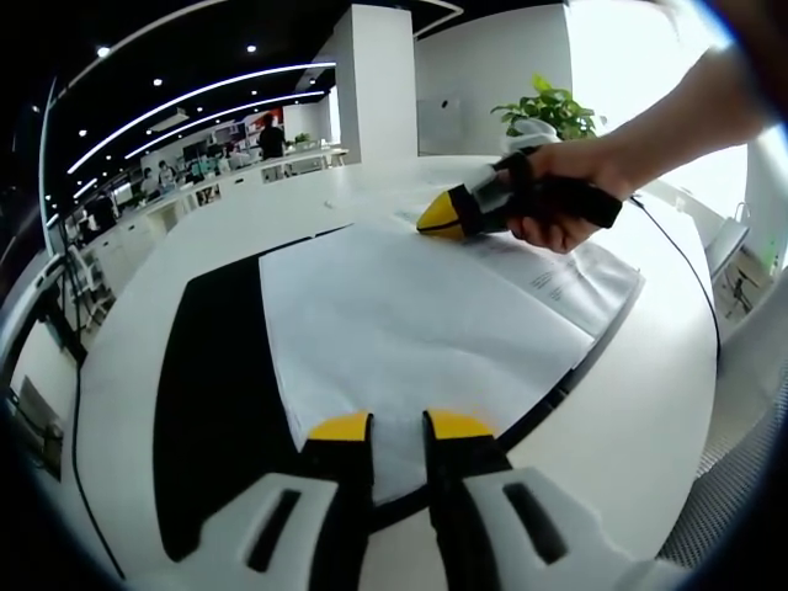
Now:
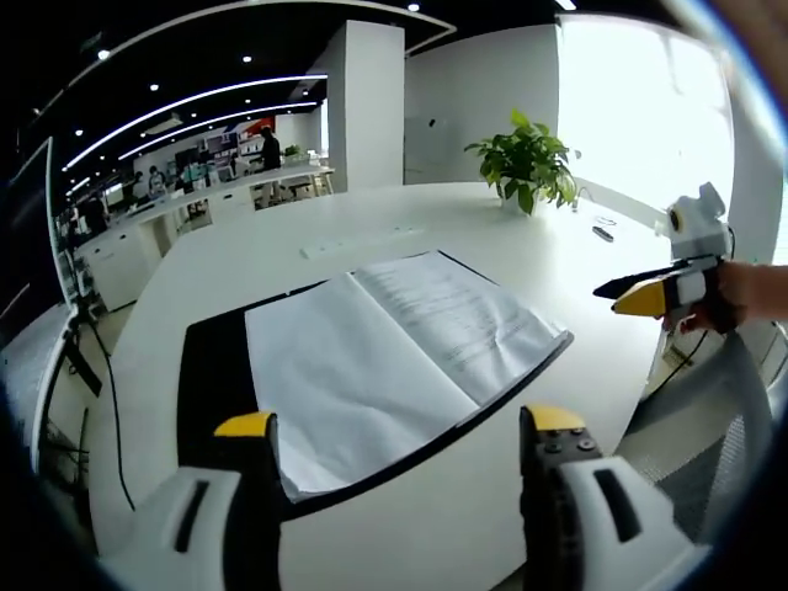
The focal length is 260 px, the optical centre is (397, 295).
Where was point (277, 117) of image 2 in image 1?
[285, 108]
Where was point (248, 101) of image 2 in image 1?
[254, 93]
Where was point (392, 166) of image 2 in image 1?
[406, 147]
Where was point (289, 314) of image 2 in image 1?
[317, 254]
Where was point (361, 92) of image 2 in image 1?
[371, 75]
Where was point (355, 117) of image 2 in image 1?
[366, 99]
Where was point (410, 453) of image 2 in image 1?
[529, 411]
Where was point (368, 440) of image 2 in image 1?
[460, 398]
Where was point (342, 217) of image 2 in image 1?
[367, 177]
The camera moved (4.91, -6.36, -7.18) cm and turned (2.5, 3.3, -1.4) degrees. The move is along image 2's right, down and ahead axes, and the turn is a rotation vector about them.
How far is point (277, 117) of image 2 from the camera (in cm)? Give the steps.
Match in image 1: (285, 108)
Lens distortion: too large to triangulate
Depth by eye ≈ 488.0 cm
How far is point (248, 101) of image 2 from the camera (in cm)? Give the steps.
Match in image 1: (254, 93)
Lens distortion: too large to triangulate
Depth by eye ≈ 417.3 cm
